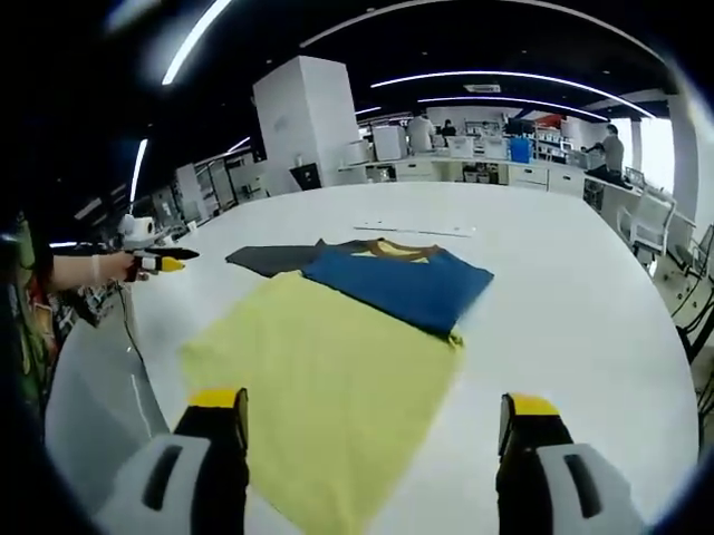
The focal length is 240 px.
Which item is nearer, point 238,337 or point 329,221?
point 238,337

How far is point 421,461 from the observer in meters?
0.14

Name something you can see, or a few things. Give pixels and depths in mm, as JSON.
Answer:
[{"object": "grey cloth", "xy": [268, 259], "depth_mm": 528}, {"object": "thin white strip", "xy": [413, 231], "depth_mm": 519}, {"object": "blue garment", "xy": [396, 279], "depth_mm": 354}, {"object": "yellow cloth", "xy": [324, 379], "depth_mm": 225}]

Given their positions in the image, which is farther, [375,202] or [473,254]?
[375,202]

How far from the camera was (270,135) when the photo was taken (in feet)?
8.82

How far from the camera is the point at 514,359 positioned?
20.1 centimetres

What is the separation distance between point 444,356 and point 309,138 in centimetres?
308.7

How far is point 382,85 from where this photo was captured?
161.11 inches

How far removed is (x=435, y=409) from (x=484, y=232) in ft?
1.34

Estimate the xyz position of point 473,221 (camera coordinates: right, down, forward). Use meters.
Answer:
(0.253, -0.152, 0.520)

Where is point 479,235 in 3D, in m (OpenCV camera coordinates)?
(0.230, -0.101, 0.450)

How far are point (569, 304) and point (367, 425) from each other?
0.30 m

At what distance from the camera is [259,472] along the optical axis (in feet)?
0.46

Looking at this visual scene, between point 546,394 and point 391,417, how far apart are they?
0.15 m

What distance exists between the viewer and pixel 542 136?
3.52 m

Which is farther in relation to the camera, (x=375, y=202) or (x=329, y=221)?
(x=375, y=202)

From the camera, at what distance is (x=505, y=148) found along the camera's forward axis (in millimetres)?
1770

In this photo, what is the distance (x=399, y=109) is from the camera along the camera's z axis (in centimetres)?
493.0
